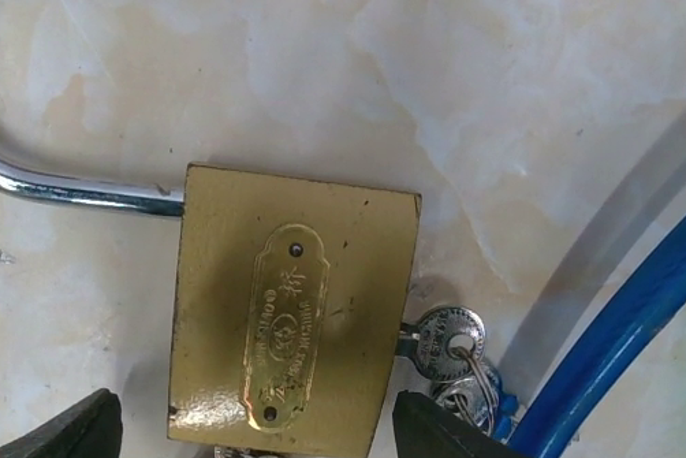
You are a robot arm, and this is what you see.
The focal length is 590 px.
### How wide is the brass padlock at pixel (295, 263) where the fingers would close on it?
2 inches

